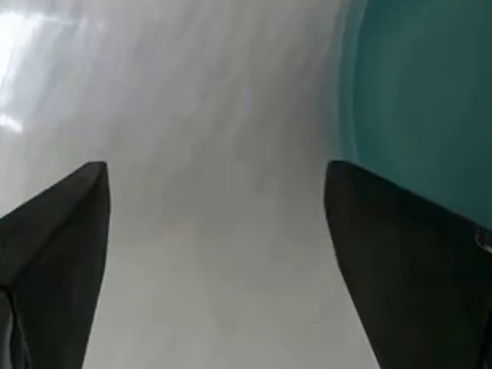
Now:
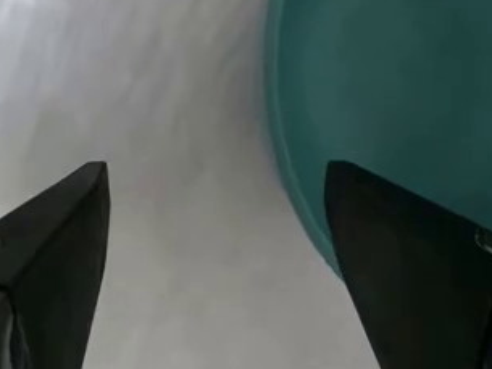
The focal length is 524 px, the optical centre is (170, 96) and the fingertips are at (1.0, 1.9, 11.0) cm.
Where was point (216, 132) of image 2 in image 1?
[277, 154]
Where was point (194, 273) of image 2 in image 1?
[231, 292]
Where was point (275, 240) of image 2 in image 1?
[328, 264]
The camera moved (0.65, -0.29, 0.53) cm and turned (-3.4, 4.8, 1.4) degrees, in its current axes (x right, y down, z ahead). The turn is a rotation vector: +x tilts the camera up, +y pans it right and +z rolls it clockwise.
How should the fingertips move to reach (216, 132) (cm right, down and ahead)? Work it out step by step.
Match in image 1: (277, 154)
Lens distortion: small
Without the rotation = (277, 154) rotated by (3.4, -4.8, -1.4) degrees = (233, 120)
Shift in x = 233 - 216 = 17 px
Pixels from centre = 233 - 170 = 63 px
Depth = (focal length * move right - pixels from centre * move ahead) / shift = (524 * 0.65 - 63 * 0.53) / 17 = (340.6 - 33.39) / 17 = 307.21 / 17 = 18.1 cm
Right of the camera = (x - centre x) * depth / focal length = (216 - 170) * 18.1 / 524 = 1.6 cm
Down from the camera = (y - centre y) * depth / focal length = (132 - 96) * 18.1 / 524 = 1.2 cm
From the fingertips = (right, down, depth) - fingertips = (1.6, 1.2, 18.1) - (1.0, 1.9, 11.0) = (0.6, -0.7, 7.1) cm
Between the fingers? no
